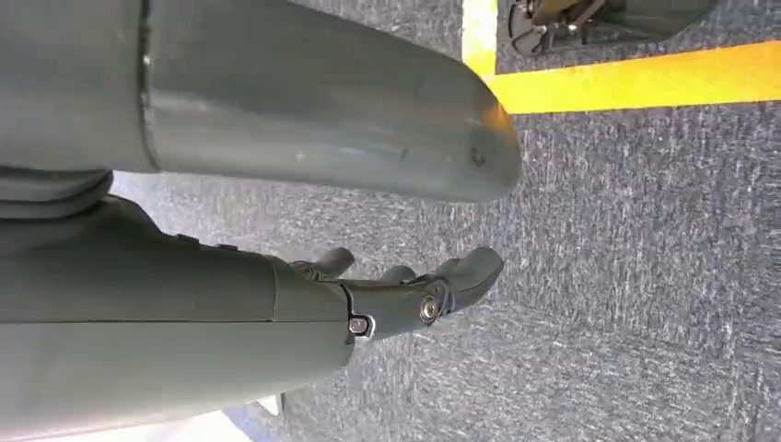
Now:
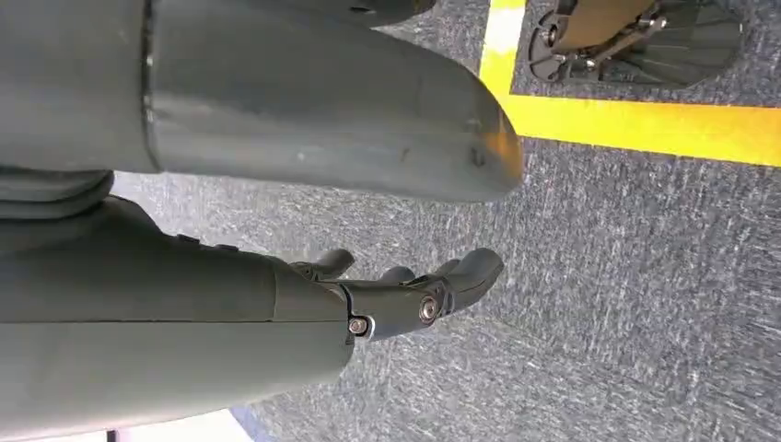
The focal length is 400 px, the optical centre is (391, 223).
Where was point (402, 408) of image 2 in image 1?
[432, 411]
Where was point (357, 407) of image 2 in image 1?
[385, 418]
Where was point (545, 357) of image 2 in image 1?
[571, 334]
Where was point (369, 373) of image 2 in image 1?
[393, 380]
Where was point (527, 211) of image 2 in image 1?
[530, 188]
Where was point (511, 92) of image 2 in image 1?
[497, 72]
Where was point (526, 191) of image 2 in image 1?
[526, 168]
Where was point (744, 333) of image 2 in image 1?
[772, 275]
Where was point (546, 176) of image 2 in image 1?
[544, 150]
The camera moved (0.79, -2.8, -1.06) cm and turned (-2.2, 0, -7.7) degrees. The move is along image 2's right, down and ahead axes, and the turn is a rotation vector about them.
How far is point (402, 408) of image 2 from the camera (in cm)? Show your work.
In image 1: (432, 411)
Lens distortion: small
Corrected for the turn = (432, 411) rotated by (2.2, 0, 7.7) degrees = (407, 396)
Shift in y = 396 − 408 = -12 px
Pixels from centre = 396 − 223 = 173 px
Depth = (focal length × move down − pixels from centre × move ahead) ÷ shift = (400 × (-2.8) − 173 × (-1.06)) ÷ (-12) = (-1120 − (-183.38)) ÷ (-12) = -936.62 ÷ (-12) = 78.1 cm
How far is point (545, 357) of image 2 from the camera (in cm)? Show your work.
In image 1: (571, 334)
Lens distortion: small
Corrected for the turn = (571, 334) rotated by (2.2, 0, 7.7) degrees = (554, 340)
Shift in y = 340 − 357 = -17 px
Pixels from centre = 340 − 223 = 117 px
Depth = (focal length × move down − pixels from centre × move ahead) ÷ shift = (400 × (-2.8) − 117 × (-1.06)) ÷ (-17) = (-1120 − (-124.02)) ÷ (-17) = -995.98 ÷ (-17) = 58.6 cm
